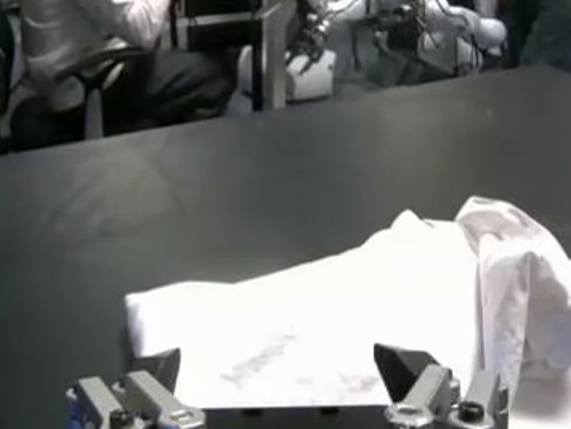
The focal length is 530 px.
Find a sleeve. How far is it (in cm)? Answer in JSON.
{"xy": [127, 10], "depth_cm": 138.7}
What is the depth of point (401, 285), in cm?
33.4
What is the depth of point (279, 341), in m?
0.30
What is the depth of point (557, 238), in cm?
42.6
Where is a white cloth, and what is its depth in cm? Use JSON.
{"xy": [467, 290], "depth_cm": 31.7}
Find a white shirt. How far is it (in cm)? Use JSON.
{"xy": [92, 10], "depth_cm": 139.3}
